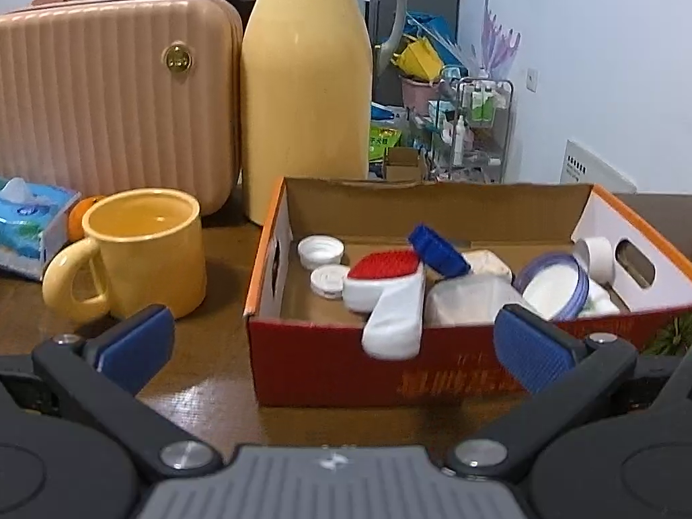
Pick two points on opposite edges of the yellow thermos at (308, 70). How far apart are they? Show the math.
Actual span ~ 14.2 cm
Endpoints: (240, 64), (377, 77)
Apparent span = sqrt((377 - 240)**2 + (77 - 64)**2) = 138 px
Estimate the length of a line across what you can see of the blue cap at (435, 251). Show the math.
Actual span ~ 5.0 cm
Endpoints: (413, 231), (461, 276)
Apparent span = sqrt((461 - 413)**2 + (276 - 231)**2) = 66 px
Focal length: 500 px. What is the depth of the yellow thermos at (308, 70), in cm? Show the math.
Distance from the camera = focal length * actual span / apparent span = 500 * 14.2 / 138 = 51.4 cm
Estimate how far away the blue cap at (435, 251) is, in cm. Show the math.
Distance from the camera = focal length * actual span / apparent span = 500 * 5.0 / 66 = 37.9 cm
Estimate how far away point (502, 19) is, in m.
2.147
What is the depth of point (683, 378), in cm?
7.1
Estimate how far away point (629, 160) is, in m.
1.182
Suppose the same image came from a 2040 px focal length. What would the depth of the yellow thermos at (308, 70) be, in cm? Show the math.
Distance from the camera = focal length * actual span / apparent span = 2040 * 14.2 / 138 = 209.9 cm
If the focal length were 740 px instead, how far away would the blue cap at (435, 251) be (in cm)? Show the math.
Distance from the camera = focal length * actual span / apparent span = 740 * 5.0 / 66 = 56.1 cm
